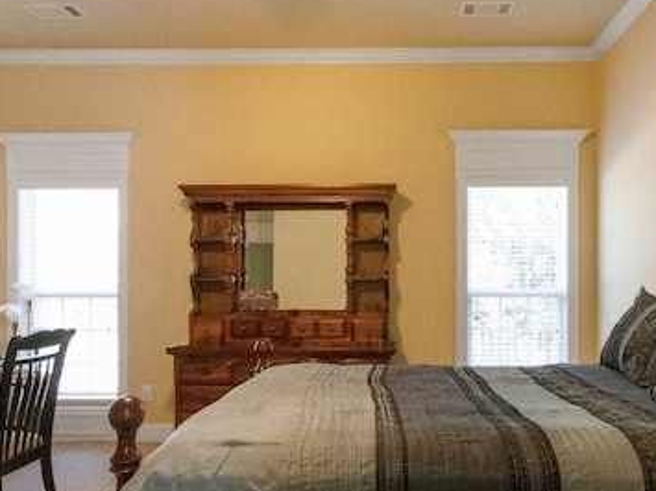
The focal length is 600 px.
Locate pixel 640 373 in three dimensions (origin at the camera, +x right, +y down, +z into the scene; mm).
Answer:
(1321, 544, 2469)

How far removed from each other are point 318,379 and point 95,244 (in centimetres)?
287

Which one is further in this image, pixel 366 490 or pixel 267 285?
pixel 267 285

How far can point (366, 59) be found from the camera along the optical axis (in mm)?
4679

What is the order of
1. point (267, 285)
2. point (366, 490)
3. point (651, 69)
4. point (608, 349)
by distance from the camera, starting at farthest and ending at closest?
point (267, 285), point (651, 69), point (608, 349), point (366, 490)

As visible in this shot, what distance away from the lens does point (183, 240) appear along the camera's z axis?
4.74 meters

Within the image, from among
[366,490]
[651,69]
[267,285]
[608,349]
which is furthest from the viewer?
[267,285]

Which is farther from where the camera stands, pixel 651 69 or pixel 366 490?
pixel 651 69

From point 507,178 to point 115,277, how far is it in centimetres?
314

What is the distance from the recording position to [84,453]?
14.3 feet

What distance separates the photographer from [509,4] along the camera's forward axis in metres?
3.90

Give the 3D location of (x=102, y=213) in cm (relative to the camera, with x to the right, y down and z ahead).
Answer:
(-176, -25, 480)

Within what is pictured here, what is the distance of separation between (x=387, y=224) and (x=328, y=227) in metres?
0.45

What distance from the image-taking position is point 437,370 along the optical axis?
116 inches

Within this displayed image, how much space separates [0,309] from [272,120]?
96.0 inches

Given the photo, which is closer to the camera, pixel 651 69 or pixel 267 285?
pixel 651 69

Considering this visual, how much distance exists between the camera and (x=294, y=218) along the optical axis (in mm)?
4577

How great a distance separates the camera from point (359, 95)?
4690mm

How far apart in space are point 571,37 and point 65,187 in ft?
13.1

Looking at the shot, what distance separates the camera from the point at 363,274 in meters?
4.54

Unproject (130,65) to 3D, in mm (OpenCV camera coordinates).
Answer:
(-1539, -1398, 4834)

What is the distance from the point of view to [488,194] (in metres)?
4.61

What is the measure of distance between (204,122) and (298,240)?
1.20 m
